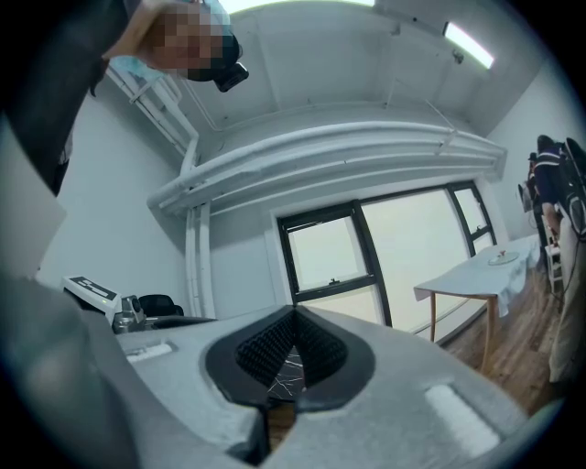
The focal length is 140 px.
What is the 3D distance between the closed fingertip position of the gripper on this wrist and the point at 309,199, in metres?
1.285

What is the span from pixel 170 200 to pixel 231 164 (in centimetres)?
82.8

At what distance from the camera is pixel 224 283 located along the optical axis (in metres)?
1.218

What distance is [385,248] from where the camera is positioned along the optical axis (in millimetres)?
1410

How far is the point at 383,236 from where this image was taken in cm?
144.9

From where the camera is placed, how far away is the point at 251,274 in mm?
1208

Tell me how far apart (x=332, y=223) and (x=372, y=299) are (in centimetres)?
96.7

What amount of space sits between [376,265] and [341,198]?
2.649 ft

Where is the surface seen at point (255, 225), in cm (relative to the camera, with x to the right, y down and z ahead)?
(-38.4, -9.1, 132.5)

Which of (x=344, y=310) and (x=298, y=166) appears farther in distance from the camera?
(x=344, y=310)

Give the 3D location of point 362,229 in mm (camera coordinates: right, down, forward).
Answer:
(745, -62, 1422)

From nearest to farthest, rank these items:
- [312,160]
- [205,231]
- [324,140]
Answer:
[324,140], [312,160], [205,231]

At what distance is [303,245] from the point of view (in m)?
1.561

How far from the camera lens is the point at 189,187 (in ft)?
3.200

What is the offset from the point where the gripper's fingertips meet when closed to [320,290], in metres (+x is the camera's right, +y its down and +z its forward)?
(0.277, 0.528, 1.260)

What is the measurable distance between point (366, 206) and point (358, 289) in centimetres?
99.0

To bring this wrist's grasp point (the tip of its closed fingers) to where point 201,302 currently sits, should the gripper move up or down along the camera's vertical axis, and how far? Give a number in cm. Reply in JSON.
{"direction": "down", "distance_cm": 53.3}

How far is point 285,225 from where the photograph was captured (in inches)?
61.80

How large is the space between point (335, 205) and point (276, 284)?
107.6 cm

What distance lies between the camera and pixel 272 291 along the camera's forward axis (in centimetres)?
114.2

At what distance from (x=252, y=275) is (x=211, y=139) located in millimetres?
1978

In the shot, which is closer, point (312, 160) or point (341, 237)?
point (312, 160)

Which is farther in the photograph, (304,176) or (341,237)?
(341,237)

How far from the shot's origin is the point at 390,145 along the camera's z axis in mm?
983

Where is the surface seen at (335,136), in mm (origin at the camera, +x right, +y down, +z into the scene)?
(302, -716, 861)

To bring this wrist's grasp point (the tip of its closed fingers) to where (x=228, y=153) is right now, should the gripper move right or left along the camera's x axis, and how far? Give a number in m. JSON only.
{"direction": "left", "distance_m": 0.486}

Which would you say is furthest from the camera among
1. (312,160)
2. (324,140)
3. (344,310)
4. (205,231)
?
(344,310)
